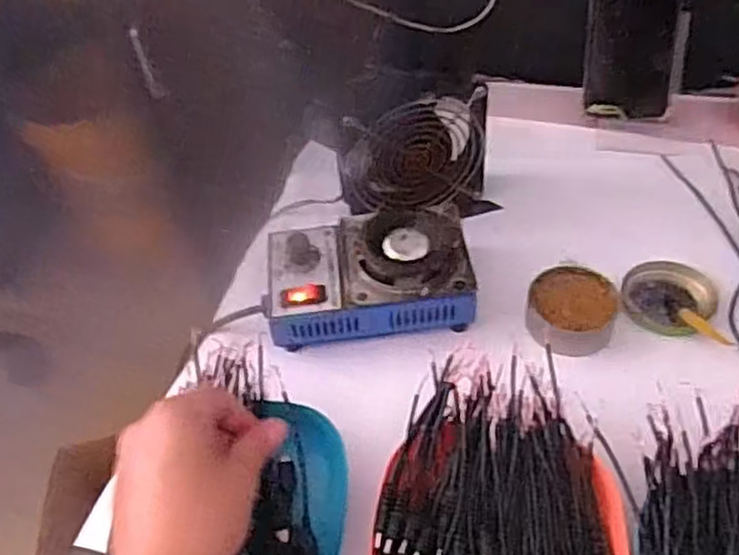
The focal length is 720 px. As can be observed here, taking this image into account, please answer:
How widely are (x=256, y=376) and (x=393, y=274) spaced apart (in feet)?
0.409

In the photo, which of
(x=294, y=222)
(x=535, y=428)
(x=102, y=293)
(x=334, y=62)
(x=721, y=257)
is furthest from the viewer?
(x=102, y=293)

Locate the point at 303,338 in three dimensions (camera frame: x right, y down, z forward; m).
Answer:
(-0.048, 0.044, 0.520)

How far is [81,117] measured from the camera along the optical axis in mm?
1132

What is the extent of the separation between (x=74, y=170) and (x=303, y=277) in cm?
80.2

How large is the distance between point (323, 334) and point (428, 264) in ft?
0.300

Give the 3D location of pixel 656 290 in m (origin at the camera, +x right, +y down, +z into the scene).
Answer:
(0.221, 0.010, 0.552)

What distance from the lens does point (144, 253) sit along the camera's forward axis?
1.293 meters

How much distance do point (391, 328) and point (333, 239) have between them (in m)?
0.085

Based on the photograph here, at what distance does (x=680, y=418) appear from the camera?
1.413 feet

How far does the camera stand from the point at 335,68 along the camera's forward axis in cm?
73.6

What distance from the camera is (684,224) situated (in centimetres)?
58.3

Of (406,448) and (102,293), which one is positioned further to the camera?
(102,293)

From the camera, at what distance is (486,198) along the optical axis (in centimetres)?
62.2

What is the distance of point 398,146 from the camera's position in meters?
0.575

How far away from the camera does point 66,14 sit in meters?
1.021

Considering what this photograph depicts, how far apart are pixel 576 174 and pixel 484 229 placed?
0.095 meters

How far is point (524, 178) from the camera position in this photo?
0.623 meters

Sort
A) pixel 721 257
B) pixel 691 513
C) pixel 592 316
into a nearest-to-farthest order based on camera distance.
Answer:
1. pixel 691 513
2. pixel 592 316
3. pixel 721 257

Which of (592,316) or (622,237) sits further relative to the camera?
(622,237)

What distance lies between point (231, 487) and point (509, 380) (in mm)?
188

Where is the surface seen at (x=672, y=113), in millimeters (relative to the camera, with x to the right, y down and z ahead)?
(278, -151, 660)
